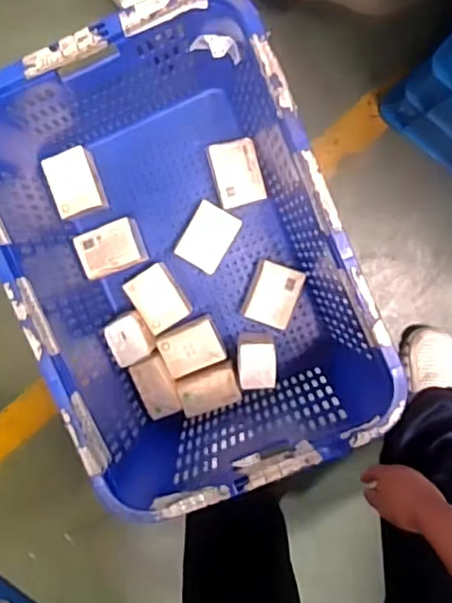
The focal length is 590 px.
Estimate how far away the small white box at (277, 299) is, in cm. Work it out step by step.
Edges: (285, 266), (262, 325)
True size: about 12.9 cm
Size in pixels = sqrt((285 - 262)^2 + (325 - 266)^2) = 63 px
Distance from the camera = focal length * true size / size in pixels = 590 * 12.9 / 63 = 120.8 cm
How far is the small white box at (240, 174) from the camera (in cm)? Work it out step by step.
Edges: (227, 141), (245, 206)
True size: about 13.2 cm
Size in pixels = sqrt((245 - 227)^2 + (206 - 141)^2) = 67 px
Distance from the camera = focal length * true size / size in pixels = 590 * 13.2 / 67 = 116.2 cm
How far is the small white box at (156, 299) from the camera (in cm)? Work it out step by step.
Edges: (139, 272), (174, 327)
True size: about 13.1 cm
Size in pixels = sqrt((174 - 139)^2 + (327 - 272)^2) = 65 px
Distance from the camera = focal length * true size / size in pixels = 590 * 13.1 / 65 = 118.9 cm
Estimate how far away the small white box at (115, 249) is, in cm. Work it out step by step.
Edges: (79, 262), (140, 238)
True size: about 13.2 cm
Size in pixels = sqrt((140 - 79)^2 + (262 - 238)^2) = 66 px
Distance from the camera = focal length * true size / size in pixels = 590 * 13.2 / 66 = 118.0 cm
